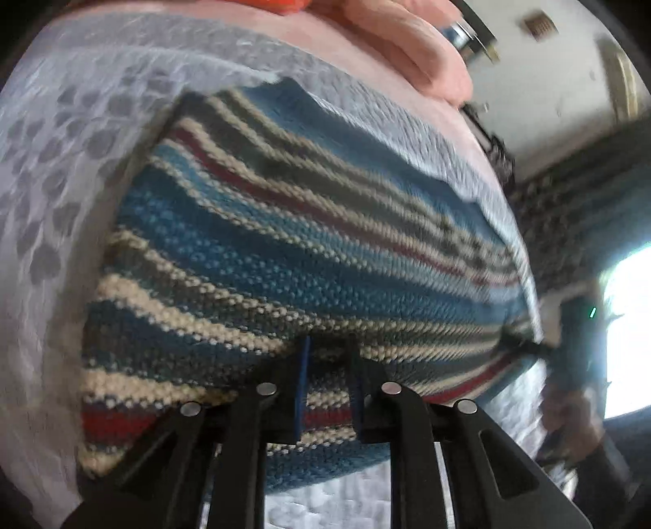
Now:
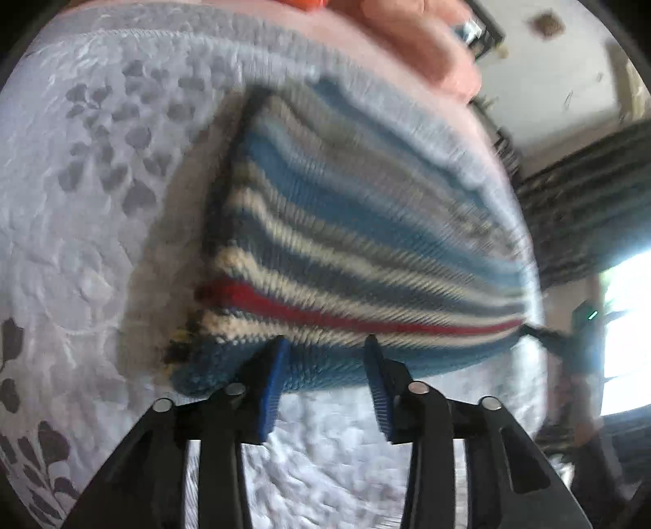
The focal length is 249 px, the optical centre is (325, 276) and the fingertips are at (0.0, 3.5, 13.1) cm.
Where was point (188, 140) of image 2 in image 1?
[101, 181]
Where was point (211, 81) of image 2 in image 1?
[141, 102]
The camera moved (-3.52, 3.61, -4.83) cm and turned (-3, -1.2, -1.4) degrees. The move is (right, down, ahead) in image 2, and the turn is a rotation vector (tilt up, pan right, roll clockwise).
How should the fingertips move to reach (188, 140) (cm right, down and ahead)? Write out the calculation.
In image 1: (101, 181)
Lens distortion: too large to triangulate
Depth ≈ 13.8 cm
Right of the camera ≈ -9.8 cm
Down from the camera ≈ -9.7 cm
Offset = (right, down, depth) - fingertips = (-9.8, -9.7, 13.8) - (0.0, 3.5, 13.1) = (-9.8, -13.2, 0.7) cm
Between the fingers? no
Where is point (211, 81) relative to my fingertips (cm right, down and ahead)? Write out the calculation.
In image 1: (141, 102)
Lens distortion: too large to triangulate
Depth ≈ 15.5 cm
Right of the camera ≈ -10.3 cm
Down from the camera ≈ -17.6 cm
Offset = (right, down, depth) - fingertips = (-10.3, -17.6, 15.5) - (0.0, 3.5, 13.1) = (-10.3, -21.1, 2.4) cm
Between the fingers? no
